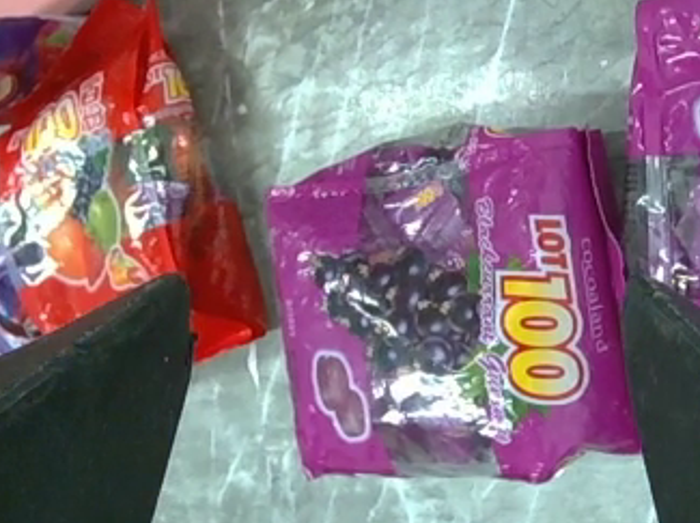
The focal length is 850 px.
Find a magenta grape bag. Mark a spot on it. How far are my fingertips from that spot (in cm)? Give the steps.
Where the fingertips would meet: pixel (403, 298), depth ≈ 14.9 cm
Magenta grape bag: pixel (449, 272), depth ≈ 33.1 cm
Ahead = object depth − fingertip depth = 33.1 − 14.9 = 18.2 cm
Right of the fingertips ≈ 1.1 cm
Down from the fingertips ≈ 1.2 cm
Total distance = √(ahead² + right² + down²) = √(18.2² + 1.1² + 1.2²) = 18.3 cm
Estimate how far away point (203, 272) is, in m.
0.43
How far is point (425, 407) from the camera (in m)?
0.33
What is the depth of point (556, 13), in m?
0.37
